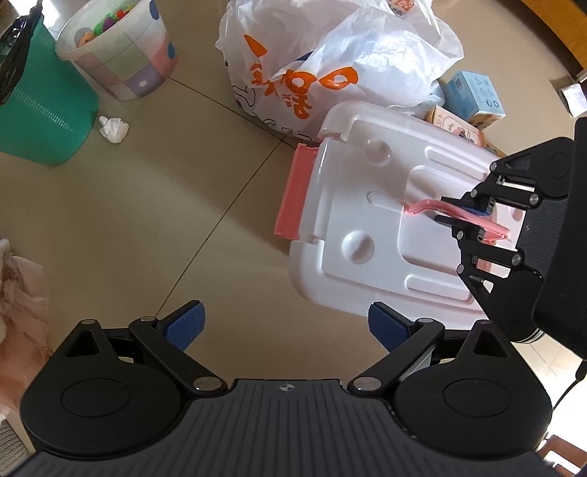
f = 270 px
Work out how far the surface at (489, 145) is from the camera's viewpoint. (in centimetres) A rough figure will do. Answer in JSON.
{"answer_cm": 32}

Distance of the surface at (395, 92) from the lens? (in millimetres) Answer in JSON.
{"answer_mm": 253}

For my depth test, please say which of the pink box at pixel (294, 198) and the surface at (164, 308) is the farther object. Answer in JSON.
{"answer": "surface at (164, 308)"}

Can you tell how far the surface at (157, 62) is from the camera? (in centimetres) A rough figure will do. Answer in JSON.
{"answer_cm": 35}

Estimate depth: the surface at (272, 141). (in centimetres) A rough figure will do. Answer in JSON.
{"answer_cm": 39}

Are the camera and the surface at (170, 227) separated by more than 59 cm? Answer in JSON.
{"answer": false}

